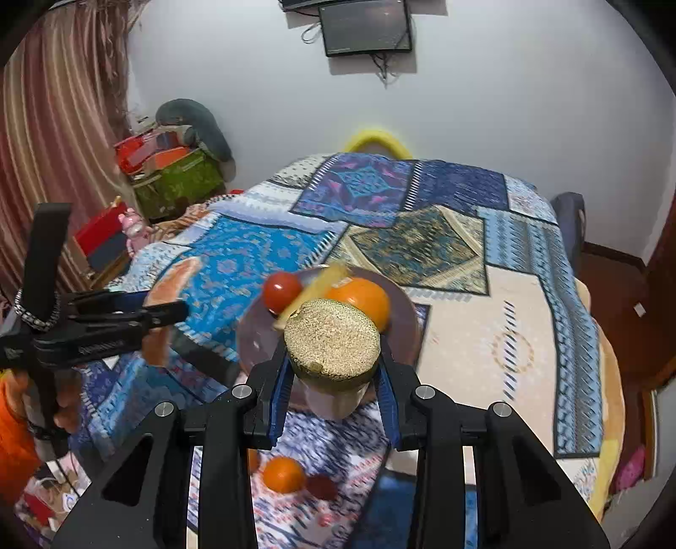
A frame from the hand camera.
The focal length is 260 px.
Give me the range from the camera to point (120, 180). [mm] From the lens, point (120, 180) is about 1160 millimetres away.
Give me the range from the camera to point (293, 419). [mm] From the lens, point (293, 419) is about 216 millimetres away.
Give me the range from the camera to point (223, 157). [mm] From the lens, point (223, 157) is about 1392 millimetres away.
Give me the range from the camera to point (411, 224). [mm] From the lens, point (411, 224) is about 398 millimetres away.
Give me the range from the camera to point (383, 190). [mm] From the lens, point (383, 190) is about 513 millimetres away.
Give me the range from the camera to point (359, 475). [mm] From the lens, point (359, 475) is about 170 millimetres away.
